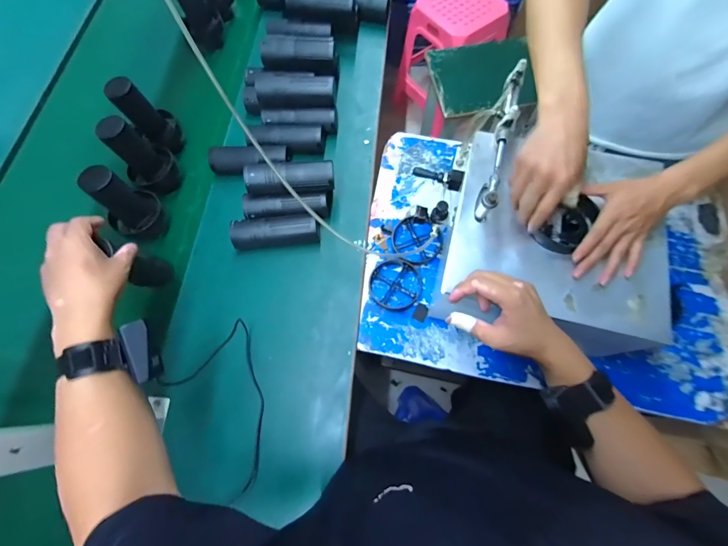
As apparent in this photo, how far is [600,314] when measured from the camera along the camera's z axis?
45.7 centimetres

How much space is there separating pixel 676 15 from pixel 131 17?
149.7 centimetres

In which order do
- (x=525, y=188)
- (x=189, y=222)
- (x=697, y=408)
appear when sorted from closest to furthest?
1. (x=525, y=188)
2. (x=697, y=408)
3. (x=189, y=222)

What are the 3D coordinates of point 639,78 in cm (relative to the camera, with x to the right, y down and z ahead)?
(48.8, -34.5, 58.8)

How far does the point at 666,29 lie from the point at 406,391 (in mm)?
1193

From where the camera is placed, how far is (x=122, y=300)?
64.0 centimetres

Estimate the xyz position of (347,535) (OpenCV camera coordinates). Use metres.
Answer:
(-0.013, 0.215, 0.272)

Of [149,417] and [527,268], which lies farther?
[527,268]

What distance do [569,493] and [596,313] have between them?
23.1 cm

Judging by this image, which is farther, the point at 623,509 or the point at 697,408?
the point at 697,408

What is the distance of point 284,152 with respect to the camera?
2.267 ft

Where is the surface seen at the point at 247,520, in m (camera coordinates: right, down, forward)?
(-0.131, 0.278, 0.374)

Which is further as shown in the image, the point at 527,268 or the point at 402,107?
the point at 402,107

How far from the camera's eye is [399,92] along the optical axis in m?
1.678

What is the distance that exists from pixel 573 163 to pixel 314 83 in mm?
530

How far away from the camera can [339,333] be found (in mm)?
606

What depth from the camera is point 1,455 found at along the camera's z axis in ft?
1.043

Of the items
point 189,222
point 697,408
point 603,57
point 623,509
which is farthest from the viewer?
point 189,222

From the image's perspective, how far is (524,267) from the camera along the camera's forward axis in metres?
0.488

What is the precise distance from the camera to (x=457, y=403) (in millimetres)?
951

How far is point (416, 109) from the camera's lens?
5.506ft

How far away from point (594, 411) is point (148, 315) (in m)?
0.756

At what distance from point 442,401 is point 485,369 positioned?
0.733 metres
